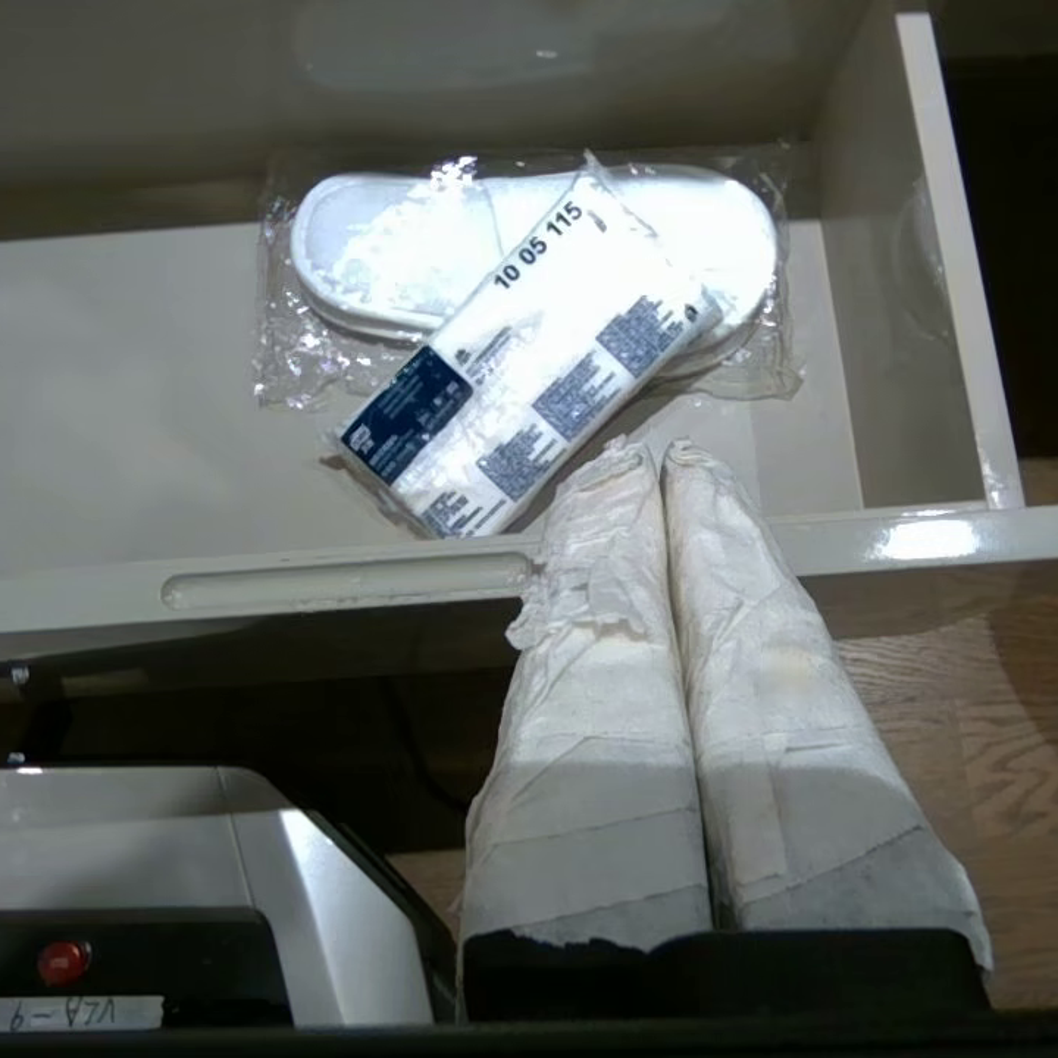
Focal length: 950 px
Query: I'm about to grab the white tissue pack at (588,310). How wide is it? Tell me briefly.
Result: 9.5cm or so.
Query: How long is the white tissue pack at (588,310) physically? Tell me briefly.
Result: 19.6cm, roughly.
